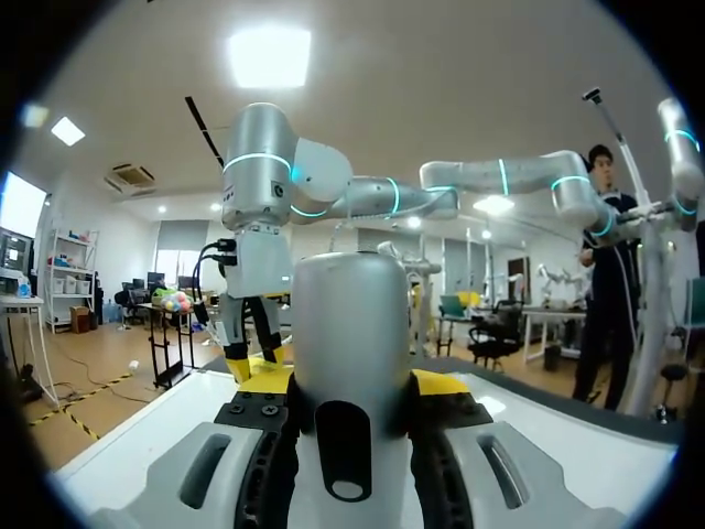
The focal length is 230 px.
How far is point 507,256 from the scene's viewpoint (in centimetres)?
523.0

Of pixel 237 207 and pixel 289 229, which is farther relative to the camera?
pixel 289 229

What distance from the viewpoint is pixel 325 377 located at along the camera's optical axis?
3.01 inches

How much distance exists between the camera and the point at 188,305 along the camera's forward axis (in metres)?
1.532

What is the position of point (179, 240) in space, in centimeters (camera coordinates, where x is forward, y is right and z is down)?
(405.8, -400.2, -71.4)

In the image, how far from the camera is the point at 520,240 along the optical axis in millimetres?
4968

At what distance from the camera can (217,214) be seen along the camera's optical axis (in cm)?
442.4

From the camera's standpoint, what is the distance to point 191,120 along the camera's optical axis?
1.605 metres

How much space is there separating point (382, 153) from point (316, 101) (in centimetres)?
114.5

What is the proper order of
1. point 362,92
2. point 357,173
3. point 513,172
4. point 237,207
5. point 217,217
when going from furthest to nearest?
point 217,217 → point 357,173 → point 362,92 → point 513,172 → point 237,207

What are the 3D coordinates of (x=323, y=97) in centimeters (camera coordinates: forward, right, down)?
(168.6, -32.0, -161.1)

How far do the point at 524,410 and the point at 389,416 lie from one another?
13.54 inches

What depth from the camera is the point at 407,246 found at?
5319 mm

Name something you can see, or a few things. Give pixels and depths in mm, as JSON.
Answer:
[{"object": "probe", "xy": [349, 352], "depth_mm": 77}]

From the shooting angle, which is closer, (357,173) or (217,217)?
(357,173)

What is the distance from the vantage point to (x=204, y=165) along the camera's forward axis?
2.546 metres

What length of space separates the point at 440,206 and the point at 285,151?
39.9cm

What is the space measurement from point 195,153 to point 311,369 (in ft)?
11.229
